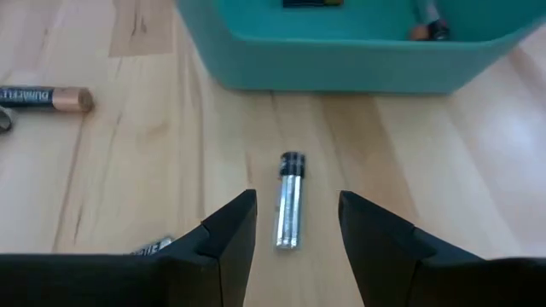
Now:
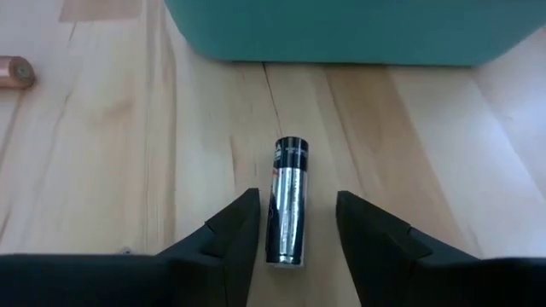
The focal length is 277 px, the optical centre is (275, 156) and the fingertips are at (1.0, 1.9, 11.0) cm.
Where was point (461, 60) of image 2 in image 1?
[432, 90]
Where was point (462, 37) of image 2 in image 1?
[430, 75]
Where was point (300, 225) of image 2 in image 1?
[299, 218]
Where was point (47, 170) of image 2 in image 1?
[107, 175]
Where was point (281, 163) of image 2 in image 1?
[284, 171]
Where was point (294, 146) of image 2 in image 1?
[295, 159]
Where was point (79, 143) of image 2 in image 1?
[130, 155]
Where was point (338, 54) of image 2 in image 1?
[331, 85]
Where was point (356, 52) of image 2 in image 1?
[346, 84]
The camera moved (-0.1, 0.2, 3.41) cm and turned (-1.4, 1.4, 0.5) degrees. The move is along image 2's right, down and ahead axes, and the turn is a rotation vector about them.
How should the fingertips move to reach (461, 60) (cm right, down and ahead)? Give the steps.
Match in image 1: (432, 90)
Lens distortion: small
Without the rotation = (432, 90) rotated by (1.4, -1.4, -0.5) degrees = (424, 82)
Shift in x = 424 - 461 = -37 px
Pixels from centre = 424 - 275 = 149 px
Depth = (focal length · move right - pixels from centre · move ahead) / shift = (277 · (-0.1) - 149 · 3.41) / (-37) = (-27.7 - 508.09) / (-37) = -535.79 / (-37) = 14.5 cm
Right of the camera ≈ 9.9 cm
Down from the camera ≈ -5.1 cm
From the fingertips = (right, down, depth) - fingertips = (9.9, -5.1, 14.5) - (1.0, 1.9, 11.0) = (8.9, -7.0, 3.5) cm
Would closing now pinch that exact spot? no
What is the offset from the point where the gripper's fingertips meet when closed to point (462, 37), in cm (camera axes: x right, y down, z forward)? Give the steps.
Match in image 1: (430, 75)
Lens distortion: small
Without the rotation = (430, 75) rotated by (1.4, -1.4, -0.5) degrees = (422, 67)
Shift in x = 422 - 462 = -40 px
Pixels from centre = 422 - 275 = 147 px
Depth = (focal length · move right - pixels from centre · move ahead) / shift = (277 · (-0.1) - 147 · 3.41) / (-40) = (-27.7 - 501.27) / (-40) = -528.97 / (-40) = 13.2 cm
Right of the camera ≈ 9.1 cm
Down from the camera ≈ -5.7 cm
From the fingertips = (right, down, depth) - fingertips = (9.1, -5.7, 13.2) - (1.0, 1.9, 11.0) = (8.1, -7.6, 2.2) cm
Would closing now pinch that exact spot? no
